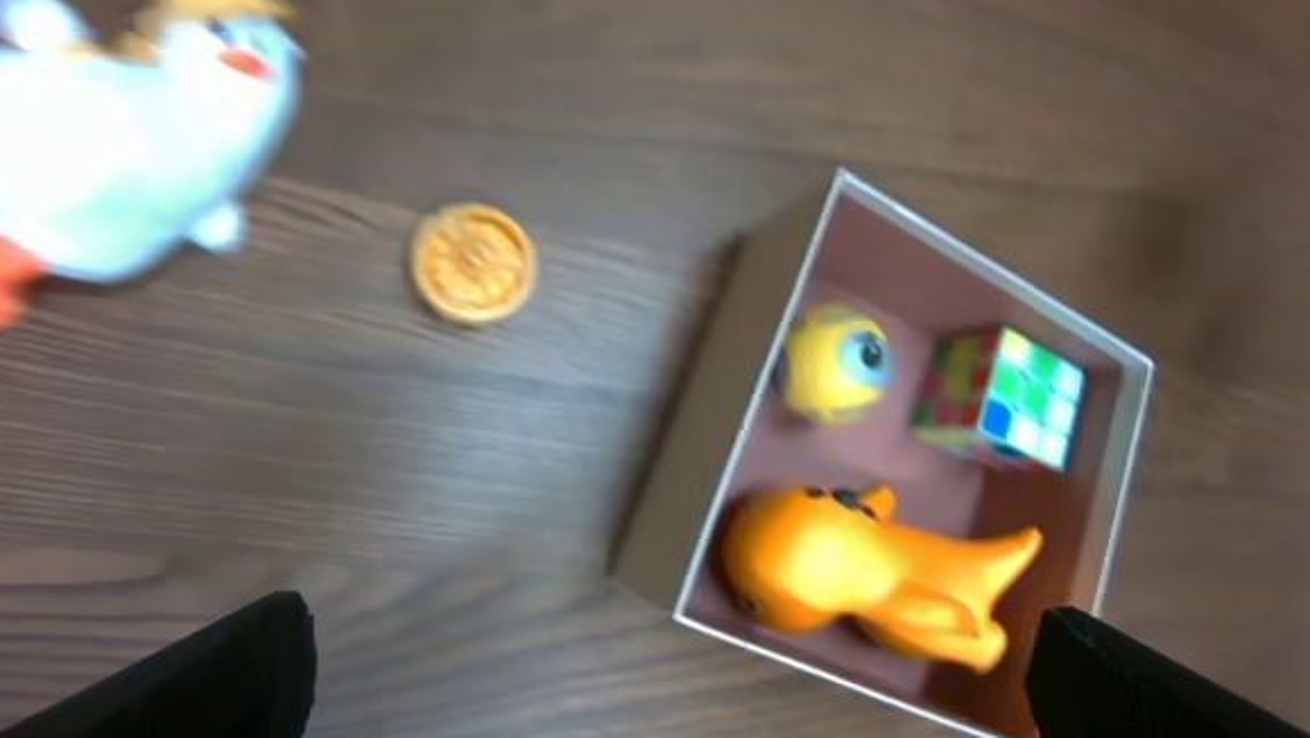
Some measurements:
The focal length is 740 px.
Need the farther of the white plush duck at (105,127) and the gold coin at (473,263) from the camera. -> gold coin
